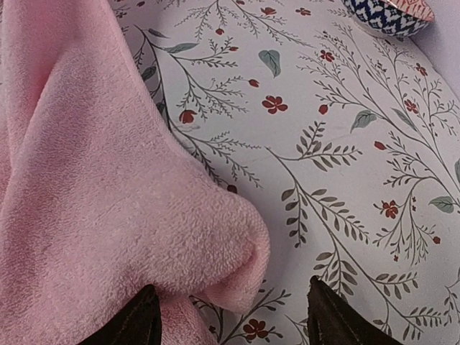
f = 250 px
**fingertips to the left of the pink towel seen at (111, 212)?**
no

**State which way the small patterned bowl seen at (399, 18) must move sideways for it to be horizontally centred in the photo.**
left

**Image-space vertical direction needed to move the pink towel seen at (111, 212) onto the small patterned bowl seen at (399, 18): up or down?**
up

